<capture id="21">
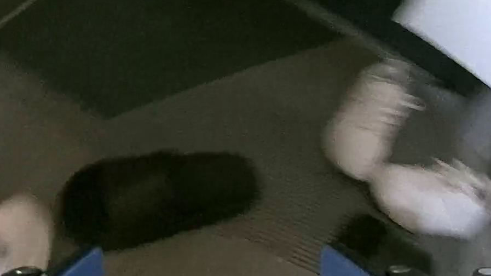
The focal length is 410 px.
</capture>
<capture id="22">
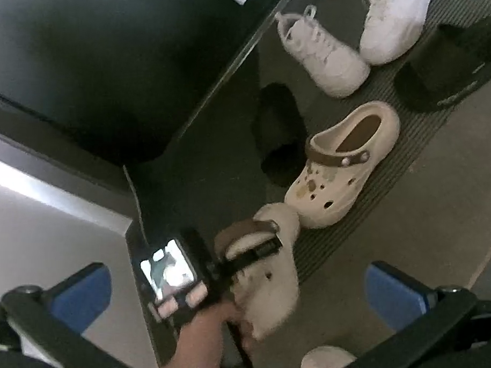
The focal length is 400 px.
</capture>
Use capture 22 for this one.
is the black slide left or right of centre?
right

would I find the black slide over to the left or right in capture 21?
left

